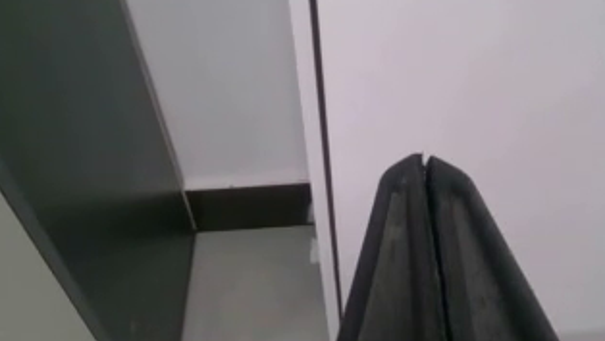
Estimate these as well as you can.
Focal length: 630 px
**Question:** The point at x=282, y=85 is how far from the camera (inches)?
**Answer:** Approximately 26.9 in.

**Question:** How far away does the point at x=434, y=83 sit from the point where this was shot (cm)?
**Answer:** Approximately 33.3 cm.

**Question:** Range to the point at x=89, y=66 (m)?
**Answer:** Approximately 0.527 m.

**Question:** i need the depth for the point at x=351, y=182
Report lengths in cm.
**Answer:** Approximately 38.5 cm.

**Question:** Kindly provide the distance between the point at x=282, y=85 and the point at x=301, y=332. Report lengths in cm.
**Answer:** Approximately 27.6 cm.

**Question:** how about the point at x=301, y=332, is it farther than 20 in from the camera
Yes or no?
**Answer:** Yes.

